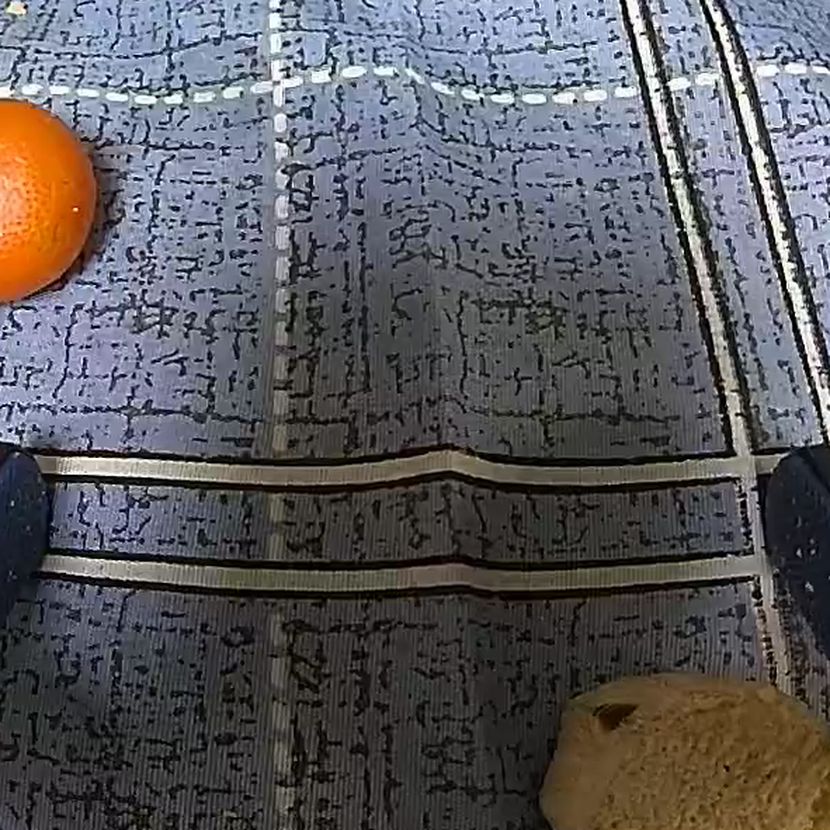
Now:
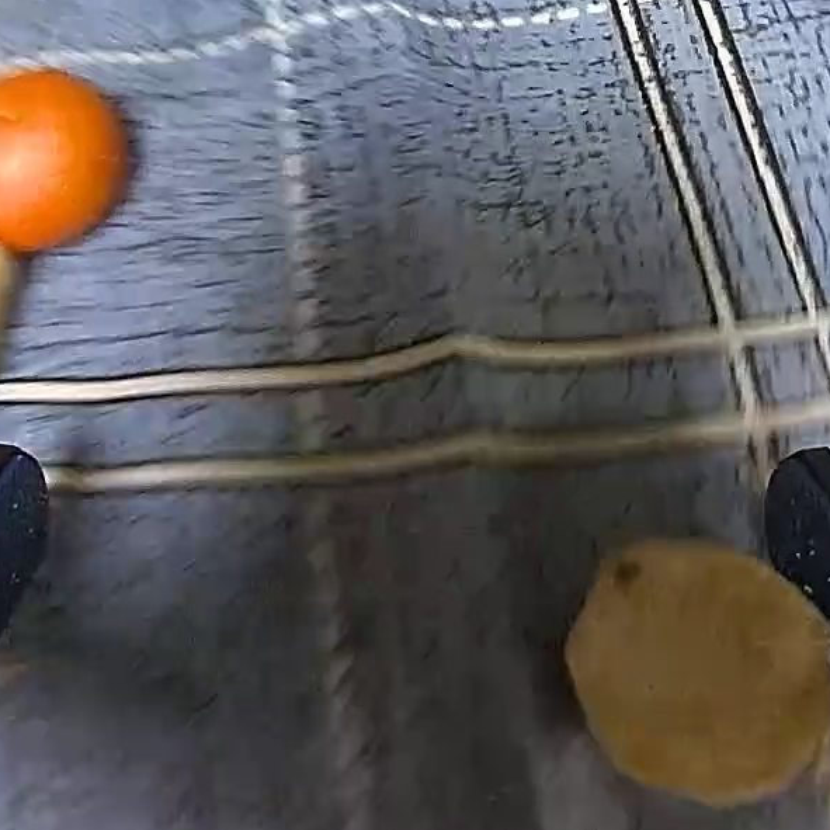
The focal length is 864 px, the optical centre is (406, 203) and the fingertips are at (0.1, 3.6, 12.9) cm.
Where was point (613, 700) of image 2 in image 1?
out of view
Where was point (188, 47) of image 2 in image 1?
[181, 93]
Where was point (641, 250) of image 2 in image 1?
[655, 366]
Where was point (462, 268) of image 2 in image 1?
[458, 375]
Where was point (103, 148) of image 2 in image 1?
[76, 196]
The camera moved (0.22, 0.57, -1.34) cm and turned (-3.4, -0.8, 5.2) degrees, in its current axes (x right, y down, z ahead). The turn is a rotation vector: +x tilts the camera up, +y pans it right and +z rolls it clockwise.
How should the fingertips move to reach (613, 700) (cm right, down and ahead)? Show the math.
Same point in image 1: out of view, so can't triangulate
Depth by eye ≈ 9.2 cm
Right of the camera ≈ 2.6 cm
Down from the camera ≈ 6.2 cm
Offset = (right, down, depth) - fingertips = (2.6, 6.2, 9.2) - (0.1, 3.6, 12.9) = (2.5, 2.6, -3.7) cm
Between the fingers? maybe
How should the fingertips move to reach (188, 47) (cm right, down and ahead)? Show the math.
Same point in image 1: (181, 93)
Lens distortion: too large to triangulate
Depth by eye ≈ 16.7 cm
Right of the camera ≈ -4.4 cm
Down from the camera ≈ -3.1 cm
Offset = (right, down, depth) - fingertips = (-4.4, -3.1, 16.7) - (0.1, 3.6, 12.9) = (-4.5, -6.7, 3.8) cm
Between the fingers? no
